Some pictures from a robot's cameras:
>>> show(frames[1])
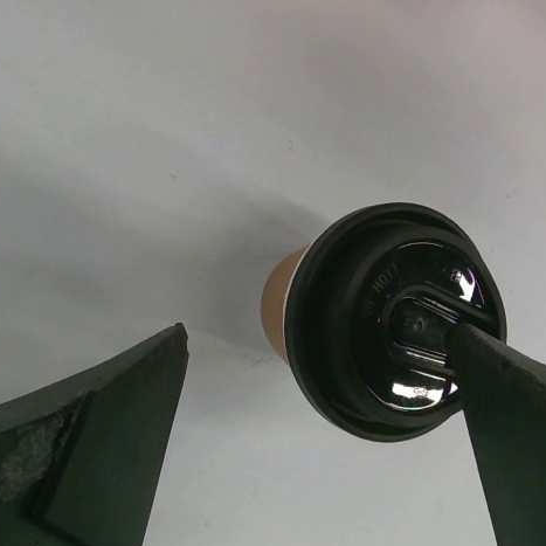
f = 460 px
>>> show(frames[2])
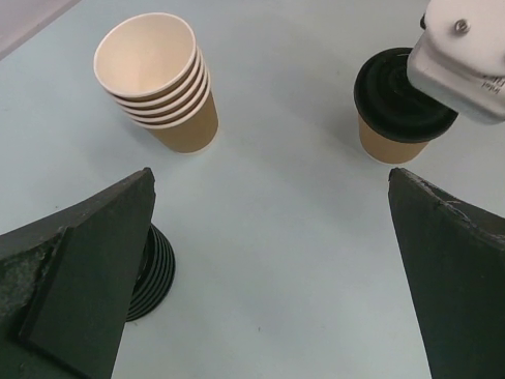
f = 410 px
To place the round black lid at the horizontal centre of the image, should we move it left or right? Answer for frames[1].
left
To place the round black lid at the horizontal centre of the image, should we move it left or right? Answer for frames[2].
left
